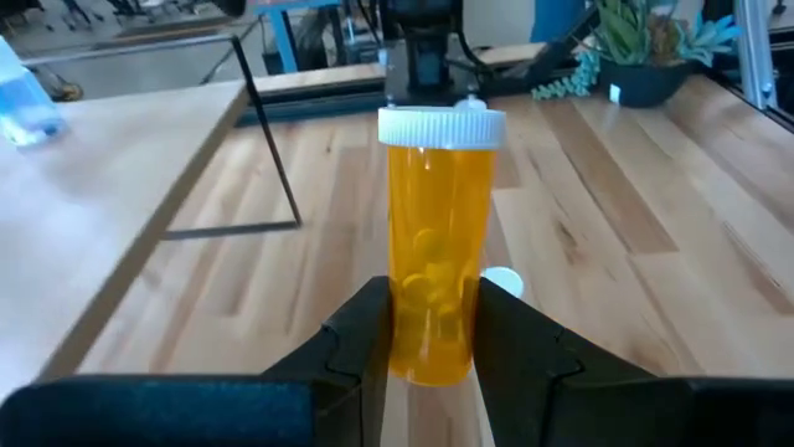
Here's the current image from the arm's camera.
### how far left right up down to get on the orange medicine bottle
Translate 0.003 m left and 0.018 m up.

